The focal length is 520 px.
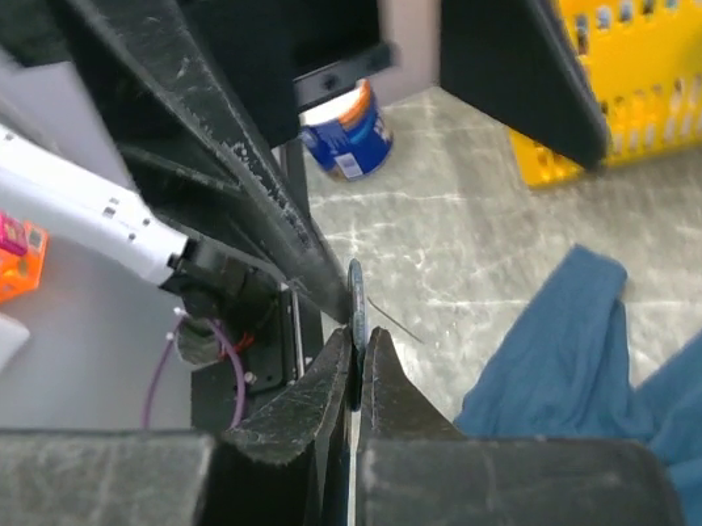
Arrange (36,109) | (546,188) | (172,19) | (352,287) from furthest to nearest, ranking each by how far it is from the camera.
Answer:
(36,109) → (546,188) → (352,287) → (172,19)

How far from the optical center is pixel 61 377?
66.6cm

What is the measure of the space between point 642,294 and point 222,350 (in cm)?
43.0

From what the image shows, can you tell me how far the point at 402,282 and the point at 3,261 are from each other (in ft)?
1.85

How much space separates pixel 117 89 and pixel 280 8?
53mm

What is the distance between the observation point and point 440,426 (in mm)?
78

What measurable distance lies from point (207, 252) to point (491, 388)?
0.28 metres

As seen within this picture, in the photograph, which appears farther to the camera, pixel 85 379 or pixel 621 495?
pixel 85 379

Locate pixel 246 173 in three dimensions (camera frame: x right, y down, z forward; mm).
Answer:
(-23, -20, 116)

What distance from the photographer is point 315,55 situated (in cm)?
18.7

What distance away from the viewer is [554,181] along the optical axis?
0.54m

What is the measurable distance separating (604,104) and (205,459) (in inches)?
19.31

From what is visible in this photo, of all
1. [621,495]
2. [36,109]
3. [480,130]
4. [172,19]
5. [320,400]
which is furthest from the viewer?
[36,109]

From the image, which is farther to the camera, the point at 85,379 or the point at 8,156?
the point at 85,379

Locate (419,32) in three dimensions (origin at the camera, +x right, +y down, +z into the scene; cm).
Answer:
(8.8, -29.7, 66.6)

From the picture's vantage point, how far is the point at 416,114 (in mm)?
675

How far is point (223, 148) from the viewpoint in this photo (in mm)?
115

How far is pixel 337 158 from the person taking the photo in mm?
619

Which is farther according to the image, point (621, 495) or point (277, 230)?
point (277, 230)

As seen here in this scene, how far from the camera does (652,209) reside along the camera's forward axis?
1.595ft

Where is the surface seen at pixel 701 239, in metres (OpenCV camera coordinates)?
(0.322, -0.022, 0.454)

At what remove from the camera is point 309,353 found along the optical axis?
553mm

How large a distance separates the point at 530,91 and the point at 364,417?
11.9 centimetres
